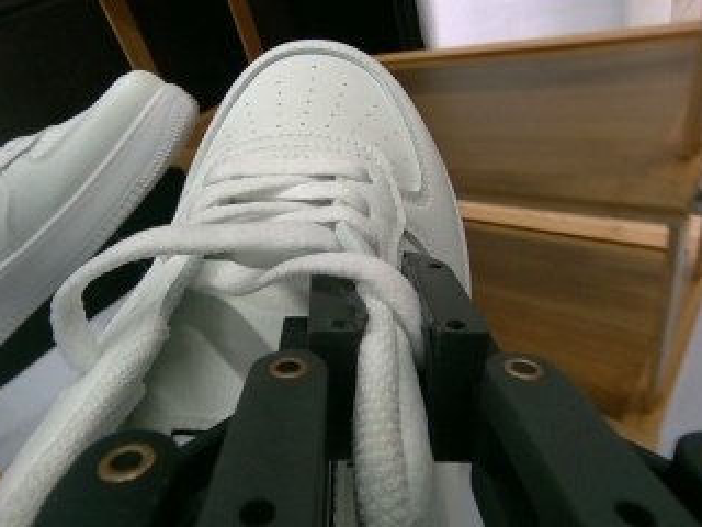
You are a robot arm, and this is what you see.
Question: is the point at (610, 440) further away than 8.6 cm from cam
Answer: nope

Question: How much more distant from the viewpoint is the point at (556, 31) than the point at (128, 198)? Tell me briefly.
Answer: 138.0 cm.

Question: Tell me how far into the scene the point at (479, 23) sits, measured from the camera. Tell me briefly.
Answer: The depth is 178.0 cm.

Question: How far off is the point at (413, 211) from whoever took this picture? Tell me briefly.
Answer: 14.9 cm, roughly.

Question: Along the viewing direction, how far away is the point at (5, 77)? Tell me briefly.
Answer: Estimated at 109.1 cm.

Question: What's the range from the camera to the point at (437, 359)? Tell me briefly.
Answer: Roughly 7.8 cm.

